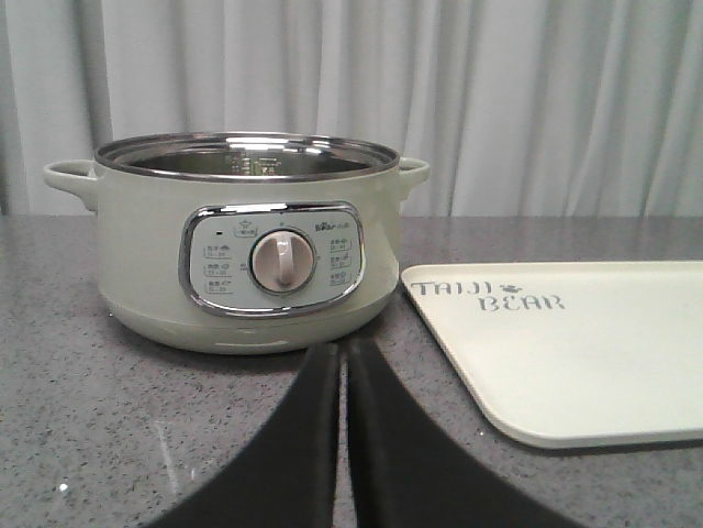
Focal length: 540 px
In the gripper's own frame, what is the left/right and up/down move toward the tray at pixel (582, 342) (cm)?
The gripper should go 19.3 centimeters to the right and 16.0 centimeters down.

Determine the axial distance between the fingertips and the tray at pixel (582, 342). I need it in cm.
26.2 centimeters from the fingertips.

